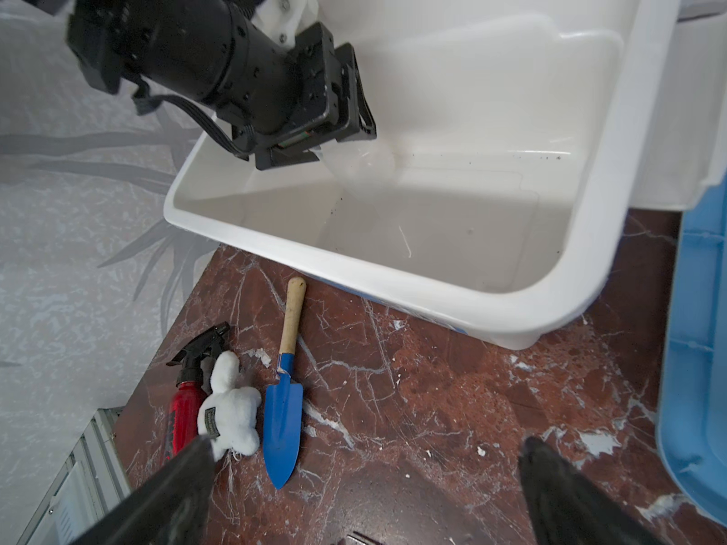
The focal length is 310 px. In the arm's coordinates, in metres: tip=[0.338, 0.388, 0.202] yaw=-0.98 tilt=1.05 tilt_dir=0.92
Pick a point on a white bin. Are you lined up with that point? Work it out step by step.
White bin: at (409, 279)
Where the gripper would land, going straight down: (479, 448)
Error right in the image ≈ 0.015 m (as if seen from straight overhead; perspective puts the point's pixel left of the landing spot)
Error up in the image ≈ 0.058 m
Image right, in the arm's axes = (cos(yaw), sin(yaw)) = (cos(-0.98), sin(-0.98)) = (0.557, -0.830)
Image up, in the arm's axes = (-sin(yaw), cos(yaw)) = (0.830, 0.557)
Move = error right × image right + error up × image up = 0.015 × (0.557, -0.830) + 0.058 × (0.830, 0.557) = (0.056, 0.020) m
Target = tip + move = (0.338, 0.388) + (0.056, 0.020) = (0.394, 0.408) m
Distance to move = √(0.056² + 0.020²) = 0.059 m
Lined up (within 0.02 m)? 0.059 ≥ 0.02, so no
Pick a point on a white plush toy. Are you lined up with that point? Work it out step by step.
White plush toy: at (230, 415)
Where the gripper would land, going straight down: (479, 448)
Error right in the image ≈ -0.242 m
Error up in the image ≈ 0.032 m
Image right, in the arm's axes = (cos(yaw), sin(yaw)) = (cos(-0.98), sin(-0.98)) = (0.557, -0.830)
Image up, in the arm's axes = (-sin(yaw), cos(yaw)) = (0.830, 0.557)
Move = error right × image right + error up × image up = -0.242 × (0.557, -0.830) + 0.032 × (0.830, 0.557) = (-0.108, 0.219) m
Target = tip + move = (0.338, 0.388) + (-0.108, 0.219) = (0.230, 0.607) m
Distance to move = √((-0.108)² + 0.219²) = 0.244 m
Lined up (within 0.02 m)? 0.244 ≥ 0.02, so no
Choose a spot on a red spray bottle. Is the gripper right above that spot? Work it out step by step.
Red spray bottle: at (182, 410)
Where the gripper would land, going straight down: (479, 448)
Error right in the image ≈ -0.320 m
Error up in the image ≈ 0.041 m
Image right, in the arm's axes = (cos(yaw), sin(yaw)) = (cos(-0.98), sin(-0.98)) = (0.557, -0.830)
Image up, in the arm's axes = (-sin(yaw), cos(yaw)) = (0.830, 0.557)
Move = error right × image right + error up × image up = -0.320 × (0.557, -0.830) + 0.041 × (0.830, 0.557) = (-0.144, 0.288) m
Target = tip + move = (0.338, 0.388) + (-0.144, 0.288) = (0.194, 0.676) m
Distance to move = √((-0.144)² + 0.288²) = 0.322 m
Lined up (within 0.02 m)? 0.322 ≥ 0.02, so no
